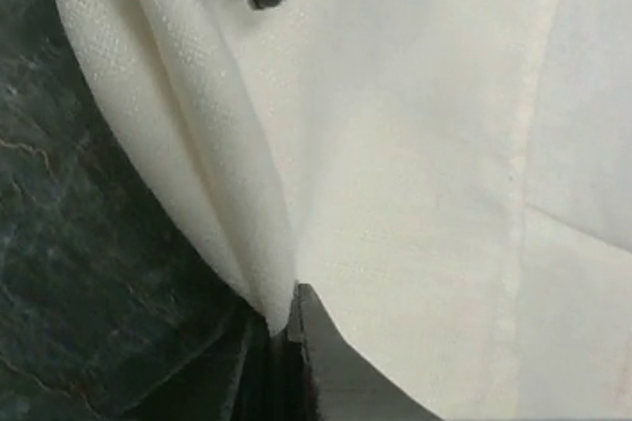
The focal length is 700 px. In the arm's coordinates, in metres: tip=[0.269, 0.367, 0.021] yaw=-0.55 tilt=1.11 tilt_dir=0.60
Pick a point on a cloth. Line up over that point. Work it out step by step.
Cloth: at (461, 138)
Going straight down, the gripper lands at: (262, 299)
Gap right in the picture ≈ 0.067 m
Gap up in the picture ≈ 0.044 m
Picture right, in the arm's axes = (cos(yaw), sin(yaw)) = (cos(-0.55), sin(-0.55)) = (0.853, -0.523)
Picture up, in the arm's axes = (-sin(yaw), cos(yaw)) = (0.523, 0.853)
Move = gap right * picture right + gap up * picture up = 0.067 * (0.853, -0.523) + 0.044 * (0.523, 0.853) = (0.080, 0.002) m
New position = tip + move = (0.269, 0.367) + (0.080, 0.002) = (0.349, 0.369) m
Length of the move = sqrt(0.080^2 + 0.002^2) = 0.080 m
Lined up to begin with (within 0.02 m)? 0.080 >= 0.02, so no
